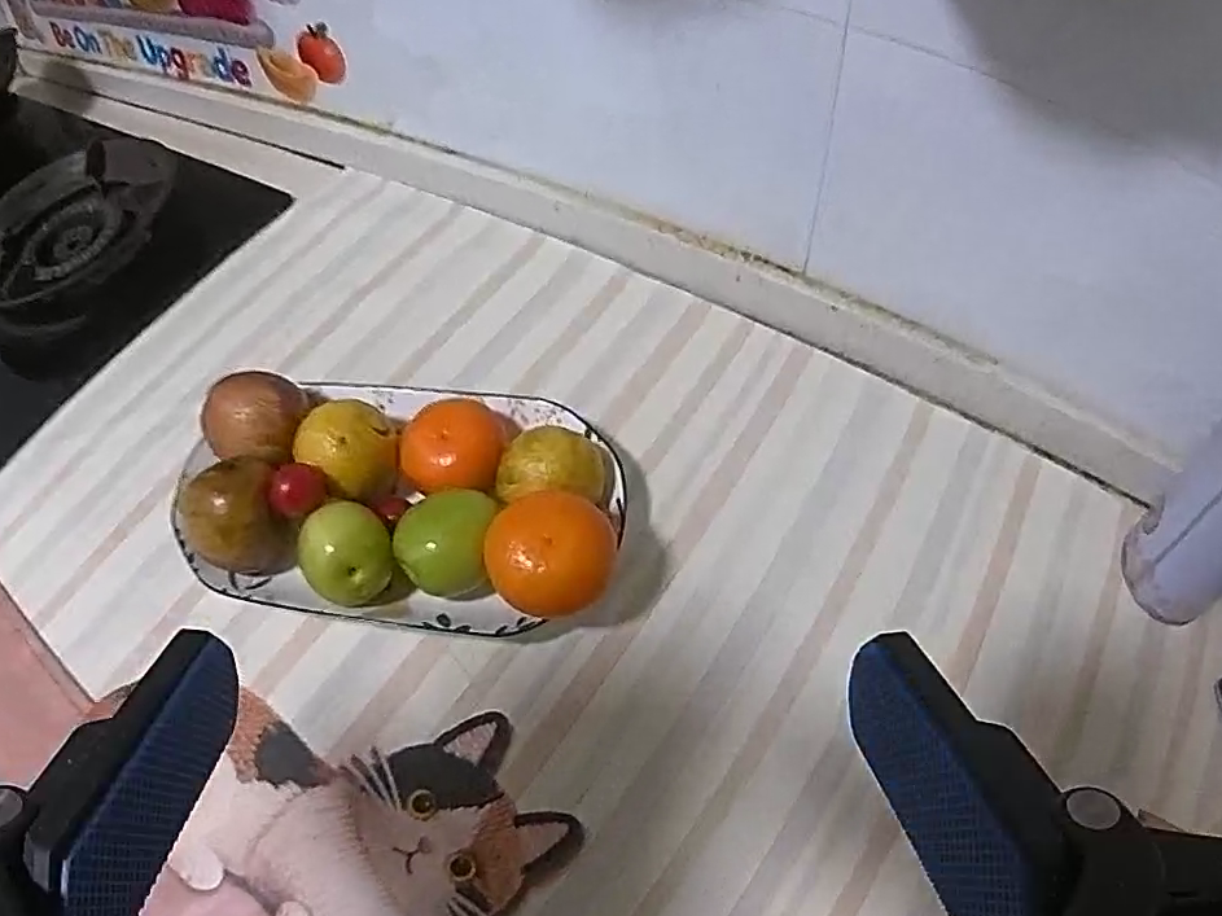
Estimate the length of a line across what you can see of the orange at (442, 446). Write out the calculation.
True span ~ 6.4 cm
Opposite edges: (397, 451), (508, 441)
Span in pixels = sqrt((508 - 397)**2 + (451 - 441)**2) = 111 px
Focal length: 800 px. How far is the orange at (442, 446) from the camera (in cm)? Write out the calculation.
Distance = focal length * true span / span in pixels = 800 * 6.4 / 111 = 46.1 cm
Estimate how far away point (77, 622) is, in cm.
44.2
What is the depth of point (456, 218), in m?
0.64
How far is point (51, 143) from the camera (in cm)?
82.6
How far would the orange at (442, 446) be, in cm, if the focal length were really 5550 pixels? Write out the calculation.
Distance = focal length * true span / span in pixels = 5550 * 6.4 / 111 = 320.0 cm
